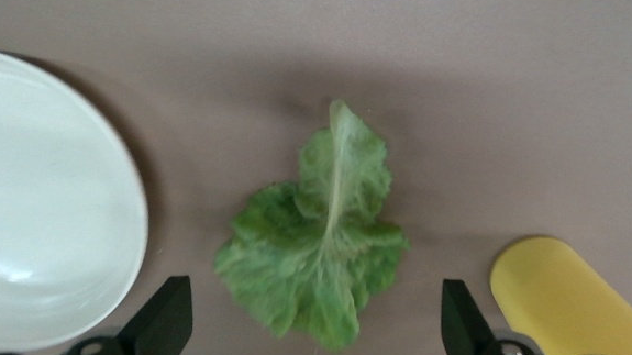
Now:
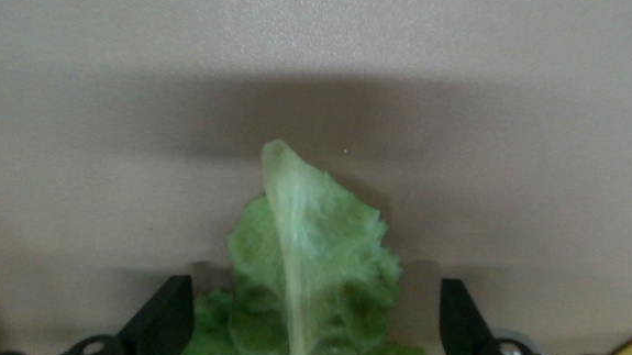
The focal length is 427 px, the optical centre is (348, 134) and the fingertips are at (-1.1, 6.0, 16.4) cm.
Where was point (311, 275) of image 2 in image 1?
[347, 171]
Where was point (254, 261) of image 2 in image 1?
[313, 164]
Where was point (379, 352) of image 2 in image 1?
[375, 224]
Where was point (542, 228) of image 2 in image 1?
[473, 167]
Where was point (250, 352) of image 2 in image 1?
[306, 213]
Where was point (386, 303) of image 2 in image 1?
[382, 196]
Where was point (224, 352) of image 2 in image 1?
[287, 216]
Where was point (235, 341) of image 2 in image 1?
[298, 206]
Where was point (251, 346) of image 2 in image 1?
[307, 210]
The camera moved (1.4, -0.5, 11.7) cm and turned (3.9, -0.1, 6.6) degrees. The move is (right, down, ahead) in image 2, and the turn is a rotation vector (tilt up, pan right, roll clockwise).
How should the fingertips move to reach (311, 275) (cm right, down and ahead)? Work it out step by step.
Same point in image 1: (347, 171)
Lens distortion: small
Without the rotation = (347, 171) rotated by (-3.9, 0.1, -6.6) degrees = (354, 200)
Parallax in y = 200 - 275 = -75 px
Pixels from centre = 200 - 134 = 66 px
Depth = (focal length * move down - pixels from centre * move ahead) / parallax = (427 * (-0.5) - 66 * 11.7) / (-75) = (-213.5 - 772.2) / (-75) = -985.7 / (-75) = 13.1 cm
Right of the camera = (x - centre x) * depth / focal length = (311 - 348) * 13.1 / 427 = -1.1 cm
Down from the camera = (y - centre y) * depth / focal length = (275 - 134) * 13.1 / 427 = 4.3 cm
From the fingertips = (right, down, depth) - fingertips = (-1.1, 4.3, 13.1) - (-1.1, 6.0, 16.4) = (0.0, -1.7, -3.3) cm
Would the fingertips close on that exact spot? no
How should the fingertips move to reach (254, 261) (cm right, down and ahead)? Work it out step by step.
Same point in image 1: (313, 164)
Lens distortion: small
Without the rotation = (313, 164) rotated by (-3.9, 0.1, -6.6) degrees = (319, 197)
Parallax in x = 319 - 254 = 65 px
Pixels from centre = 319 - 348 = -29 px
Depth = (focal length * move right - pixels from centre * move ahead) / parallax = (427 * 1.4 - (-29) * 11.7) / 65 = (597.8 - (-339.3)) / 65 = 937.1 / 65 = 14.4 cm
Right of the camera = (x - centre x) * depth / focal length = (254 - 348) * 14.4 / 427 = -3.2 cm
Down from the camera = (y - centre y) * depth / focal length = (261 - 134) * 14.4 / 427 = 4.3 cm
From the fingertips = (right, down, depth) - fingertips = (-3.2, 4.3, 14.4) - (-1.1, 6.0, 16.4) = (-2.1, -1.7, -2.0) cm
Would the fingertips close on that exact spot? no
